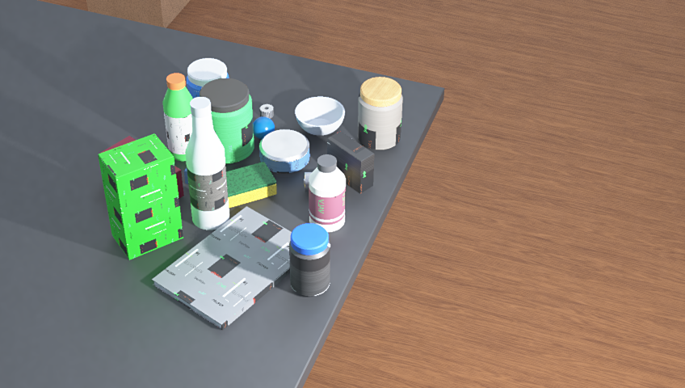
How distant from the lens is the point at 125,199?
5.486 ft

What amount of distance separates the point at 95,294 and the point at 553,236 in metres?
1.334

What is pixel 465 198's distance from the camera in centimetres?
279.8

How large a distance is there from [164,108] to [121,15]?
158.3 cm

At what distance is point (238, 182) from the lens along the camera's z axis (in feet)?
6.055

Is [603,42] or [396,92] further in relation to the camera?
[603,42]

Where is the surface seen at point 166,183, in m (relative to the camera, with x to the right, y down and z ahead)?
(-0.265, -0.015, 1.701)

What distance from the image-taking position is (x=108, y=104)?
2048mm

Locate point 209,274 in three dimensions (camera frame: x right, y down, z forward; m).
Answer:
(-0.202, 0.122, 1.712)

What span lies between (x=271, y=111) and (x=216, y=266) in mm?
394

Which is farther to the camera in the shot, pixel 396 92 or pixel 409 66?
pixel 409 66

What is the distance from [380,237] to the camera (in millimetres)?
2691

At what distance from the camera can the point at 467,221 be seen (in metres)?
2.734

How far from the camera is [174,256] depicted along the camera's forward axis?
5.764 ft

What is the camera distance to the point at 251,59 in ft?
7.084

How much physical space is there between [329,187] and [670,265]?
119.6 cm

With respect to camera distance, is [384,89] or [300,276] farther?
[384,89]
